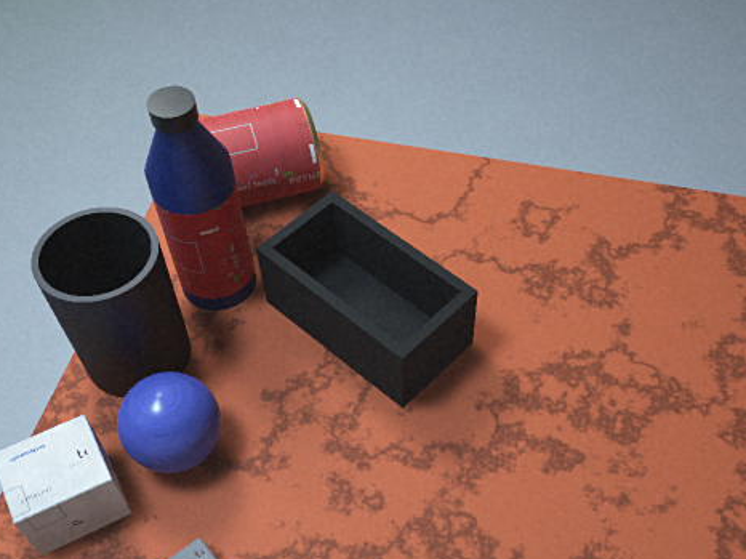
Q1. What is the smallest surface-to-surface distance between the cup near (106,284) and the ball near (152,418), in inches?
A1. Approximately 0.7 in.

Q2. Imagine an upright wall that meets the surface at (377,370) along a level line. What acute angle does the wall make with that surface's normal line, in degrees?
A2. Approximately 90 deg.

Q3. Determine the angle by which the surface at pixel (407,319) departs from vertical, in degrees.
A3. Approximately 90 deg.

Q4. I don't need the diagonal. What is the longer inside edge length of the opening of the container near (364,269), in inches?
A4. Approximately 5.0 in.

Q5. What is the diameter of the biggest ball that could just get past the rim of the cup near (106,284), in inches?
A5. Approximately 2.8 in.

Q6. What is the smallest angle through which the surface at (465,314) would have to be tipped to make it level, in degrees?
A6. Approximately 89 deg.

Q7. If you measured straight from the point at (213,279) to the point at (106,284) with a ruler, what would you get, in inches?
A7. Approximately 3.0 in.

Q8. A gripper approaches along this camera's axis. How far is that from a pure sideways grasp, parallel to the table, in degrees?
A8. Approximately 50 deg.

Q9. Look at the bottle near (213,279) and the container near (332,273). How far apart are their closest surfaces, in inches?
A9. Approximately 0.6 in.

